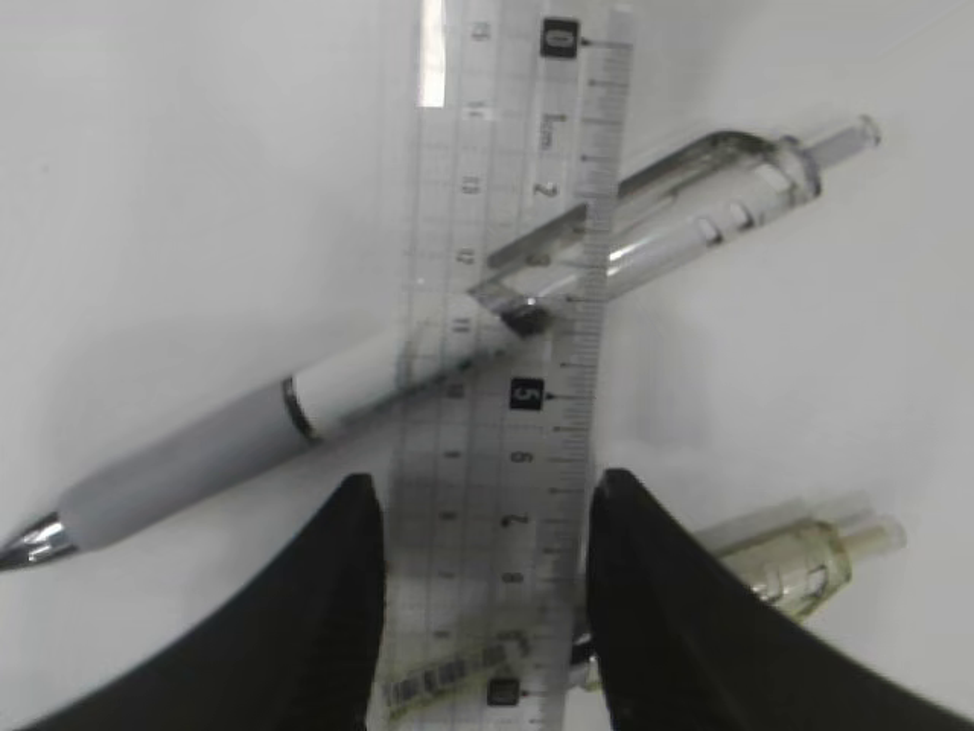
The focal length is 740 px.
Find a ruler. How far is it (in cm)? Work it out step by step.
Location: (522, 87)
Edges: (404, 359), (596, 372)
Span in the image = √((596 − 404)² + (372 − 359)²) = 192 px
True span ≈ 3.0 cm
Depth = focal length × true span / span in the image = 740 × 3.0 / 192 = 11.6 cm
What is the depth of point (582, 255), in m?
0.110
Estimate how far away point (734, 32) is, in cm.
11.3
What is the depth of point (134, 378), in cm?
11.7
